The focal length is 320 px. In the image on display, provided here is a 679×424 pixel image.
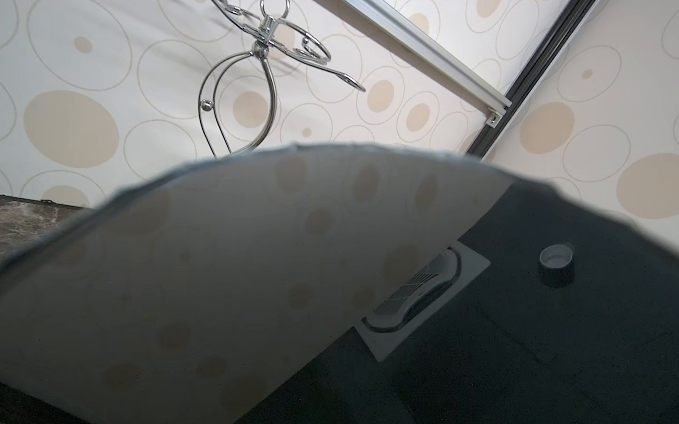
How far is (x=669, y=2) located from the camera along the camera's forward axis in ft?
1.89

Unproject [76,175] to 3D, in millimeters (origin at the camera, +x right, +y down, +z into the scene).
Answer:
(-396, -50, 475)

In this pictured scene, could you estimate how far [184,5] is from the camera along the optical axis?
0.43 m

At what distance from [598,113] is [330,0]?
540 millimetres

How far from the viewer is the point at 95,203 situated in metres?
0.50

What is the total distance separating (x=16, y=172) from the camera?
1.440ft

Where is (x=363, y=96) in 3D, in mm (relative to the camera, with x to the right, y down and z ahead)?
(45, -201, 614)

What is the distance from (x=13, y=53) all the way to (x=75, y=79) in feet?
0.19

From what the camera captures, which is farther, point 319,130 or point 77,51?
point 319,130

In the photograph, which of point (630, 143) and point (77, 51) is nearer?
point (77, 51)

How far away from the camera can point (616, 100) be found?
0.61 m

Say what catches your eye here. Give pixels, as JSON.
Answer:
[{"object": "glossy thermos wall", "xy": [227, 270]}]

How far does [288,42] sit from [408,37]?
0.20 metres

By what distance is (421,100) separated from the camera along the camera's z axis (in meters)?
0.67

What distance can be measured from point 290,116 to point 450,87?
0.34 metres

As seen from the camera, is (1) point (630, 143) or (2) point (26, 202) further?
(1) point (630, 143)

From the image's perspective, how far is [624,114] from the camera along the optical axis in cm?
59.7

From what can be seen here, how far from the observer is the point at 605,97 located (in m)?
0.62
